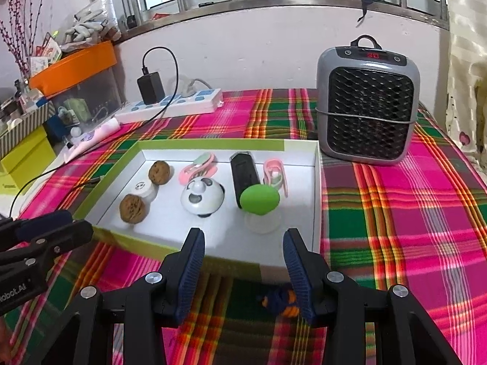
In this frame rotated by 180 degrees, is the green mushroom-shaped toy to the right or left of the grey heater?
Answer: right
Calling sorted(objects, key=lambda o: o.y) on pixel coordinates with y pointing down, which is last, the green mushroom-shaped toy or the grey heater?
Answer: the green mushroom-shaped toy
If the camera swivels sideways, in which direction, right or left, does the grey heater get centred before it is lost?
Answer: right
Using a heat-style depth colormap where near is light and far is dark, would the blue-orange trinket or the pink clip be the darker patch? Answer the blue-orange trinket or the pink clip.
Answer: the pink clip
